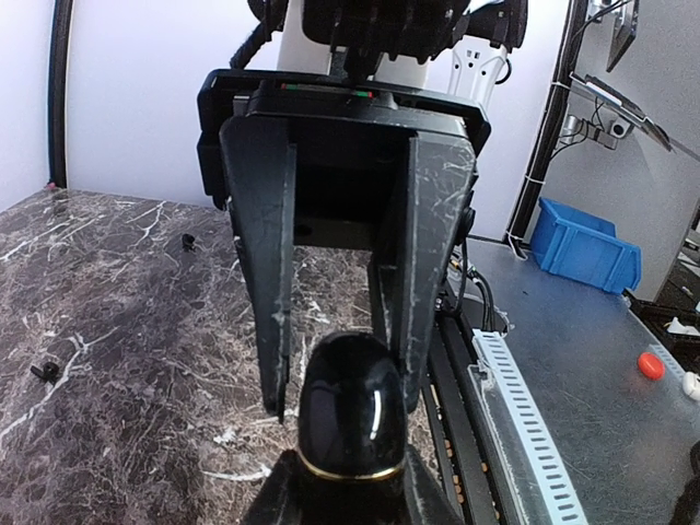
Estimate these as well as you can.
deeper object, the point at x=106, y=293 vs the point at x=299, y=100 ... point at x=106, y=293
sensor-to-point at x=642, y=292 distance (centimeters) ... 105.4
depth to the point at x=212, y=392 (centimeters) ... 29.5
